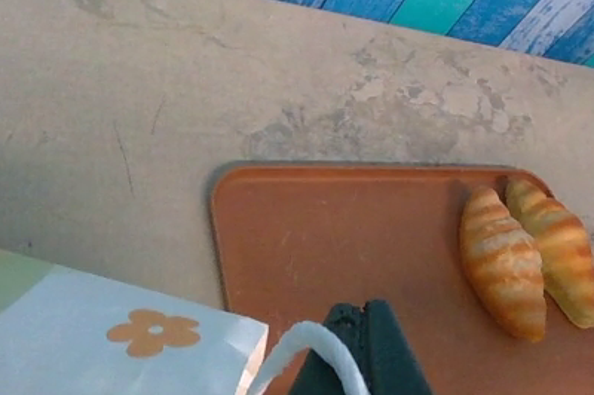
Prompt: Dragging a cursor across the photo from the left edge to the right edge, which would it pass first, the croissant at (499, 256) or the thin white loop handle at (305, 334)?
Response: the thin white loop handle

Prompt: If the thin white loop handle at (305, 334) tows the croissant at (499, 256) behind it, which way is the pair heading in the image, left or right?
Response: left

